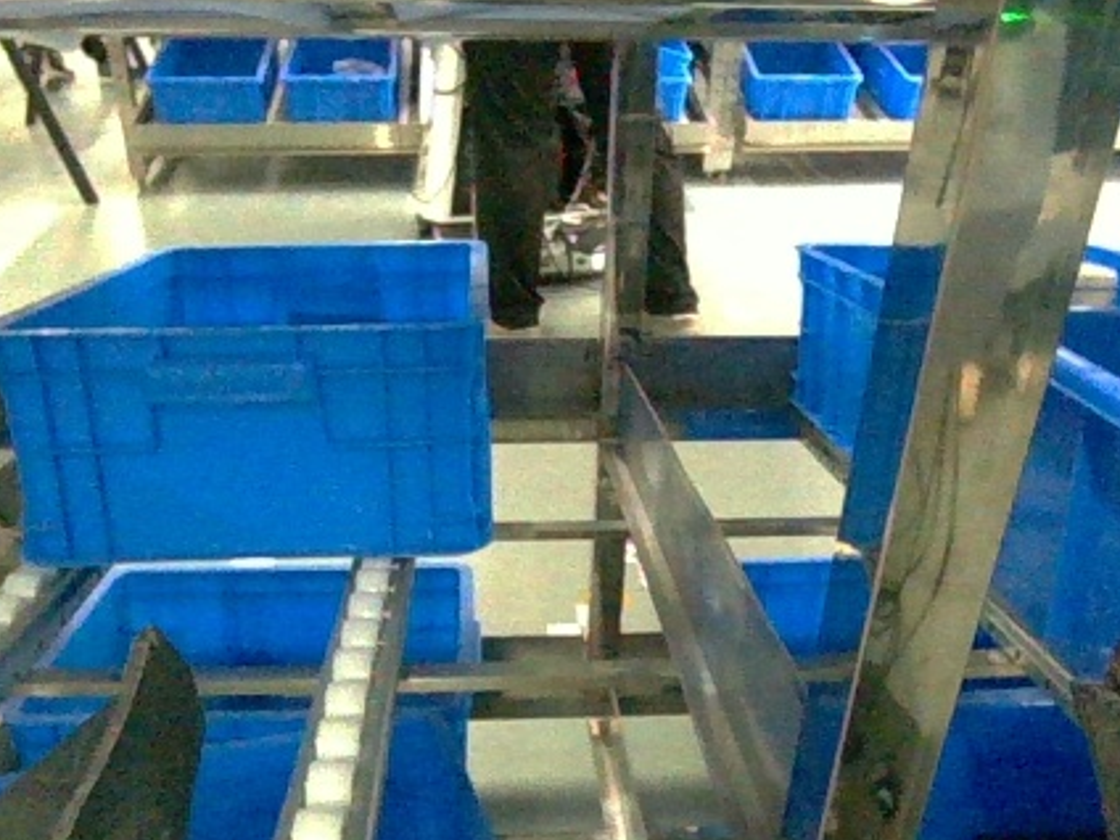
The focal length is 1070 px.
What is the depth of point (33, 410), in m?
0.675
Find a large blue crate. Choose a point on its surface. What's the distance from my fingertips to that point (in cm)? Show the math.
Where the fingertips would meet: pixel (648, 697), depth ~ 10.0 cm
Large blue crate: pixel (244, 402), depth ~ 68.2 cm
Ahead = object depth - fingertip depth = 68.2 - 10.0 = 58.2 cm
Right of the fingertips ~ -20.7 cm
Down from the fingertips ~ -5.6 cm
Distance = sqrt(ahead**2 + right**2 + down**2) = sqrt(58.2**2 + (-20.7)**2 + (-5.6)**2) = 62.0 cm
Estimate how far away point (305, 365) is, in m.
0.676
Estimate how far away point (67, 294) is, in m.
0.812
